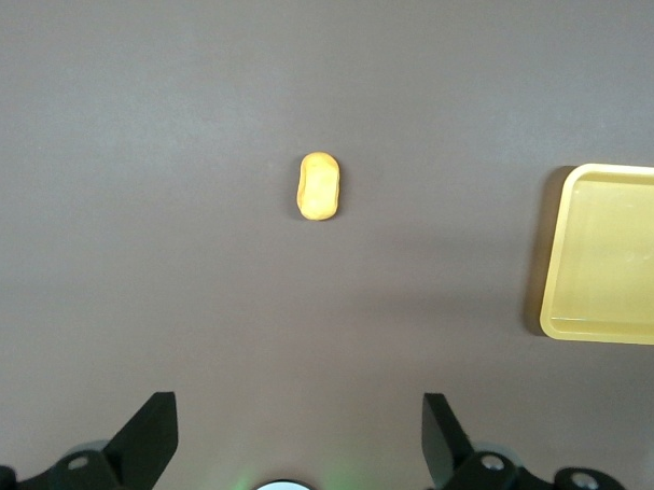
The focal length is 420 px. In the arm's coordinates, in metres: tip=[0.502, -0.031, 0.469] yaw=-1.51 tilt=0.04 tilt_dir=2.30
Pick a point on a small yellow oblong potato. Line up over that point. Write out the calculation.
Small yellow oblong potato: pixel (319, 172)
Going straight down, the gripper lands at: (330, 268)
Gap right in the image ≈ -0.011 m
Gap up in the image ≈ 0.137 m
Image right, in the arm's axes = (cos(yaw), sin(yaw)) = (cos(-1.51), sin(-1.51)) = (0.061, -0.998)
Image up, in the arm's axes = (-sin(yaw), cos(yaw)) = (0.998, 0.061)
Move = gap right * image right + gap up * image up = -0.011 * (0.061, -0.998) + 0.137 * (0.998, 0.061) = (0.136, 0.019) m
Goal = tip + move = (0.502, -0.031) + (0.136, 0.019) = (0.638, -0.012) m
Distance to move = sqrt(0.136^2 + 0.019^2) = 0.137 m
Lined up before moving (within 0.02 m)? 0.137 >= 0.02, so no
